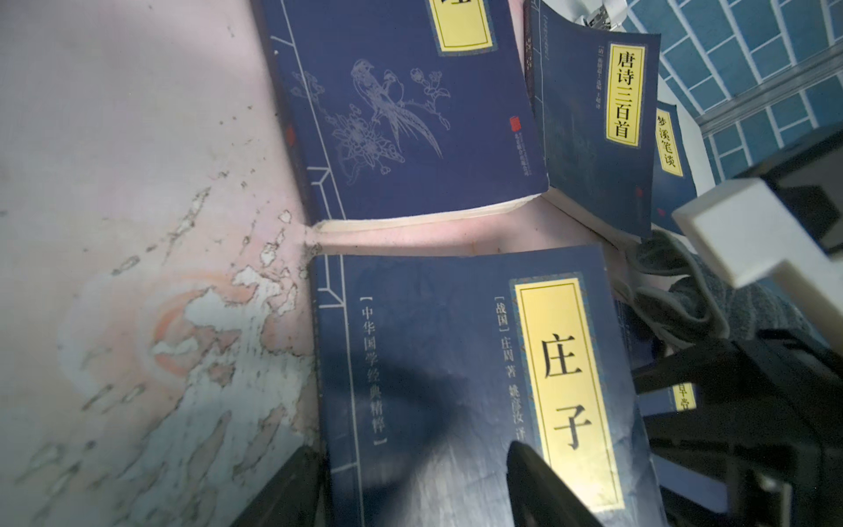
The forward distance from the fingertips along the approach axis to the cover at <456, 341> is 0.026m.
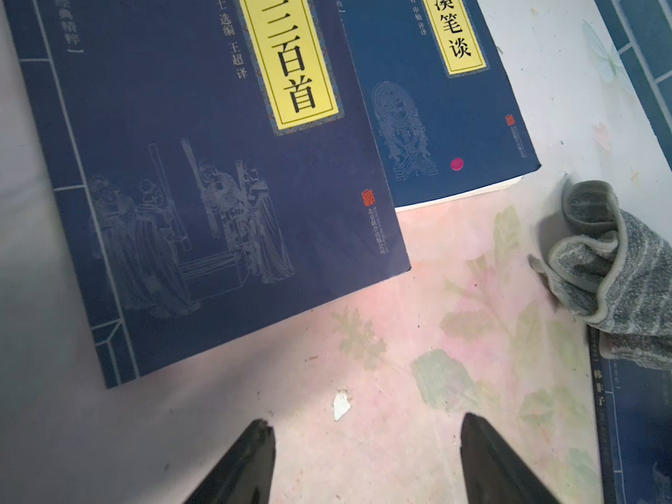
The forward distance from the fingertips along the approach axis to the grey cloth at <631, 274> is 0.122m.
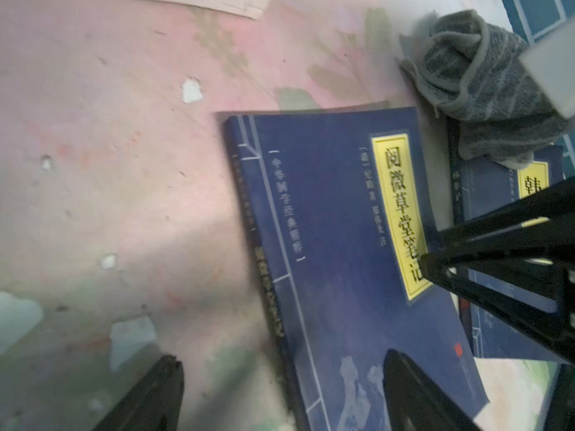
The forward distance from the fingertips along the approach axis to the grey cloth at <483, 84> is 0.155m.
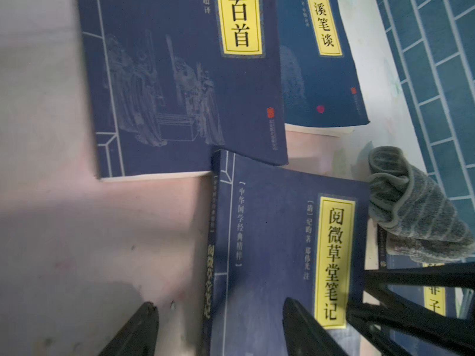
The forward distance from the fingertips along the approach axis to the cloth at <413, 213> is 0.120m.
